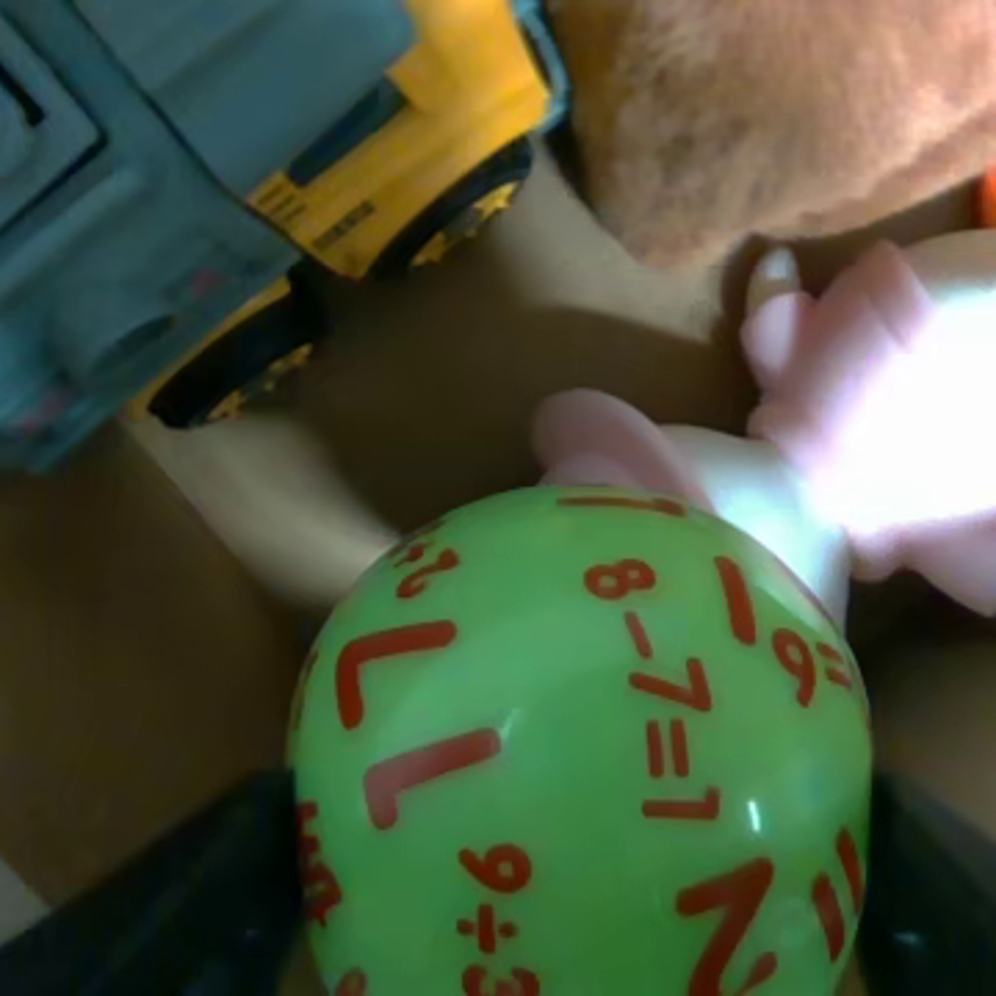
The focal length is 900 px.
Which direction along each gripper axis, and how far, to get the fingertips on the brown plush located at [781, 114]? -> right: 2.6 cm, up: 6.7 cm, forward: 4.2 cm
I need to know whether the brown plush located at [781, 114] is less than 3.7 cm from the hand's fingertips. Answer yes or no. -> no
